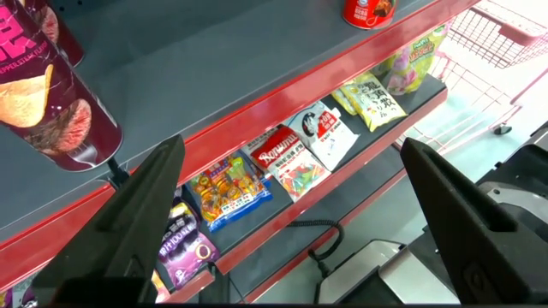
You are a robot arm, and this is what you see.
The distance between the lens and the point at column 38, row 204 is 0.25m.
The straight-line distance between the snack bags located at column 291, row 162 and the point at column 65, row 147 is 0.52m.
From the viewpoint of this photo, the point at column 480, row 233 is 0.08m away.
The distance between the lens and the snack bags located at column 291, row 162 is 0.71m.
